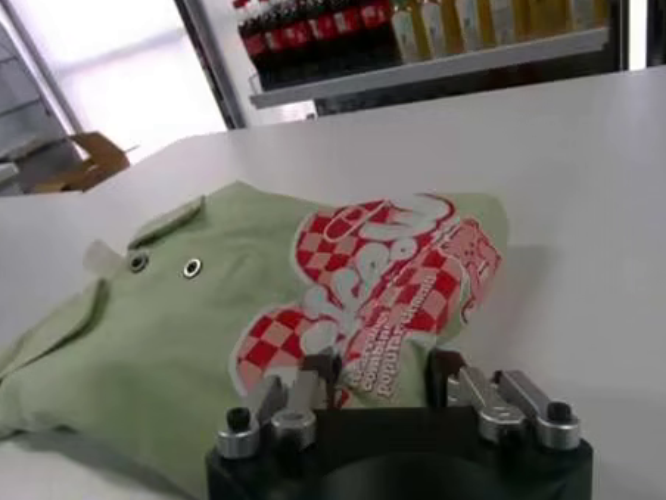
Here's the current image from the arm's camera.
The real-world distance between the surface at column 123, row 474 and the surface at column 510, row 59 is approximately 99.5 centimetres.
In this image, the depth of the surface at column 646, row 30 is roughly 75.8 centimetres.
The distance between the lens and the surface at column 75, row 441 is 25.4 centimetres.
Along the camera's viewing axis, the surface at column 351, row 40 is 113.9 centimetres out.
Seen from the camera, the surface at column 16, row 251 lies at a depth of 56.8 centimetres.
